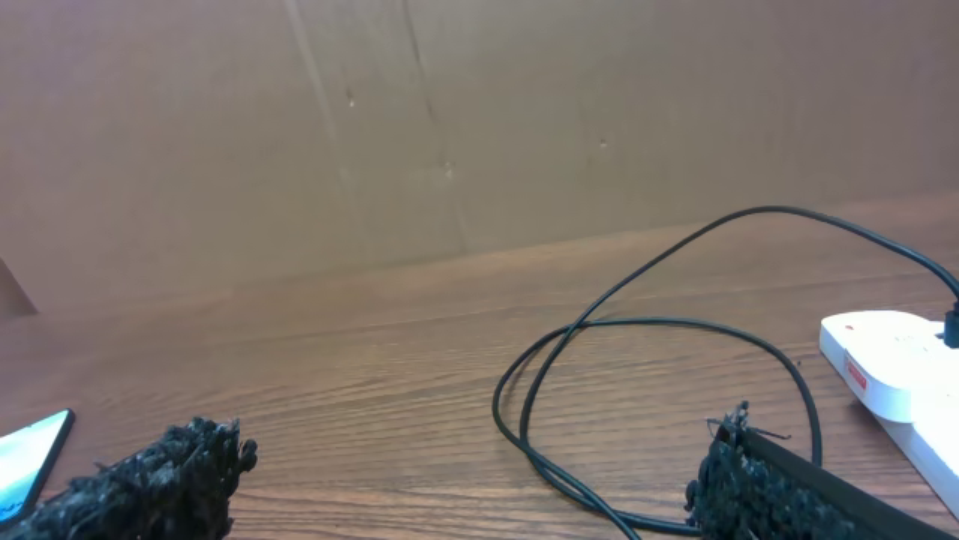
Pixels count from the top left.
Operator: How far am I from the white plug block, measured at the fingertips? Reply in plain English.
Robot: roughly 28.5cm
